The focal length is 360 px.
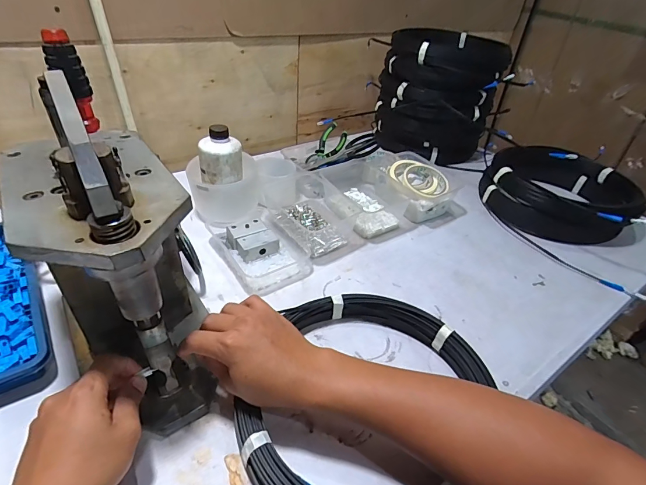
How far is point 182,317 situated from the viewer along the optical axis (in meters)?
0.471

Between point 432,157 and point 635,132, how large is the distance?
825 mm

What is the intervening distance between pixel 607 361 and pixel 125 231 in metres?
1.684

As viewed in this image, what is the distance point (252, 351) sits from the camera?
33.2 cm

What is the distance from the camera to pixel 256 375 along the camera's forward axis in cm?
32.7

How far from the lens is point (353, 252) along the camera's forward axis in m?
0.634

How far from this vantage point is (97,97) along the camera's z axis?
756mm

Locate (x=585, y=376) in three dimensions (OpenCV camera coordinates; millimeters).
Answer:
(935, 479, 1281)

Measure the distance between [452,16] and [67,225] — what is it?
1.415m

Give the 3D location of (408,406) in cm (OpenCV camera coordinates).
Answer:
(7.3, 14.0, 30.6)

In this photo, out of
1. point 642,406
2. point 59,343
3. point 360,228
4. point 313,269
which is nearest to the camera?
point 59,343

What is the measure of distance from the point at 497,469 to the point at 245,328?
236mm

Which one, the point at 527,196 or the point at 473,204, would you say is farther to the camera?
the point at 473,204

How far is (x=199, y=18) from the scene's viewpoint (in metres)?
0.774

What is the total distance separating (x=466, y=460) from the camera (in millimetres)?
285

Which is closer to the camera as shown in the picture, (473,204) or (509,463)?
(509,463)

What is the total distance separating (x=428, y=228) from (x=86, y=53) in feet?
2.464

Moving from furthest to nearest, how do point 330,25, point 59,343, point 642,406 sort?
point 642,406 > point 330,25 > point 59,343

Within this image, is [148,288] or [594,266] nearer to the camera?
[148,288]

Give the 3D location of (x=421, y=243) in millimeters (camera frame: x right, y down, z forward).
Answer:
(182, 2, 663)

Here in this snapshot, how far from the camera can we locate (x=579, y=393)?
120.1 cm

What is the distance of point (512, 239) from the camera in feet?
2.193

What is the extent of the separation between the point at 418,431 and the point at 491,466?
0.188 ft
